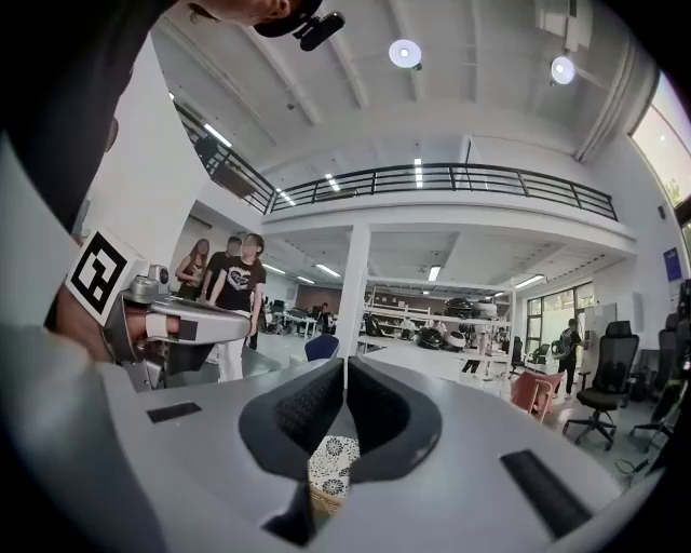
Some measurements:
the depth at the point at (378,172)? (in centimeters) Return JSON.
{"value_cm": 249.7}
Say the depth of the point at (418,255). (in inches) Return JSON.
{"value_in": 129.9}
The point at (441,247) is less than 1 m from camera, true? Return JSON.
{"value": false}
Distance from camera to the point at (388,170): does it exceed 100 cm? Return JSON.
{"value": true}
